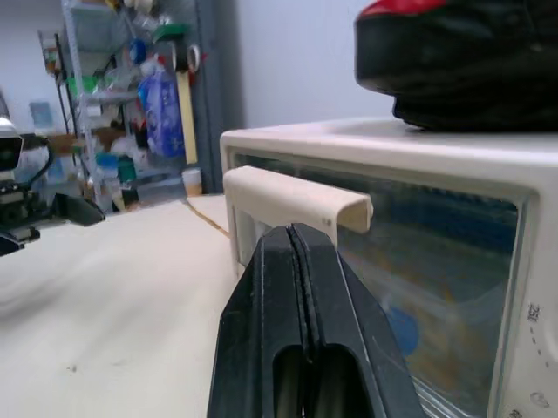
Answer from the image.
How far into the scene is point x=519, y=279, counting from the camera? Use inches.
That's 5.7 in.
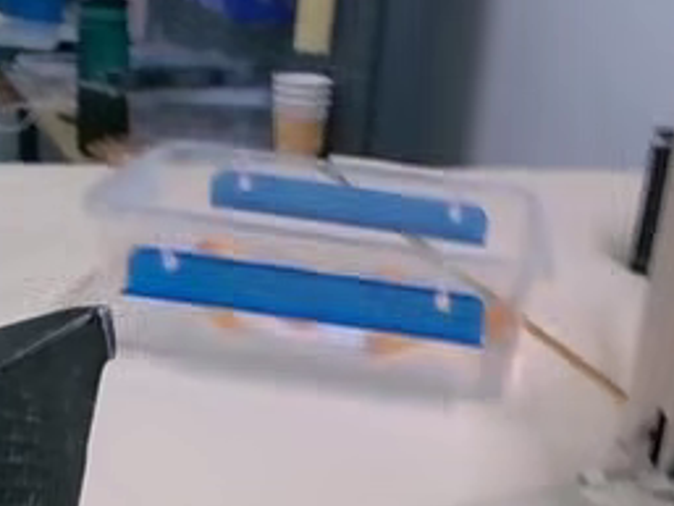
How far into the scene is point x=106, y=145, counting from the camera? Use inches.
That's 43.4 in.
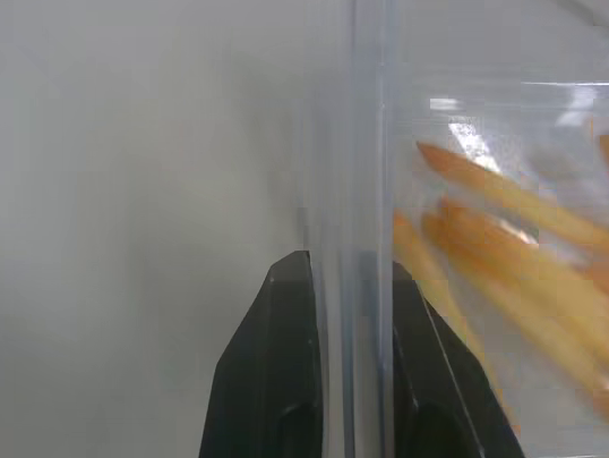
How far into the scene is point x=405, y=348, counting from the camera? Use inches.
That's 2.6 in.
